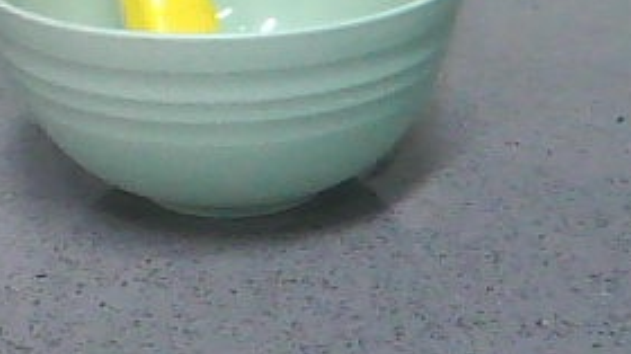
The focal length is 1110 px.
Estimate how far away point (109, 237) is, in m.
0.455
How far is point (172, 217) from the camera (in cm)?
46.9
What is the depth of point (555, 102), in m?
0.581
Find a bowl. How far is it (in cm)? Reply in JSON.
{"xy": [235, 122], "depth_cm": 37.9}
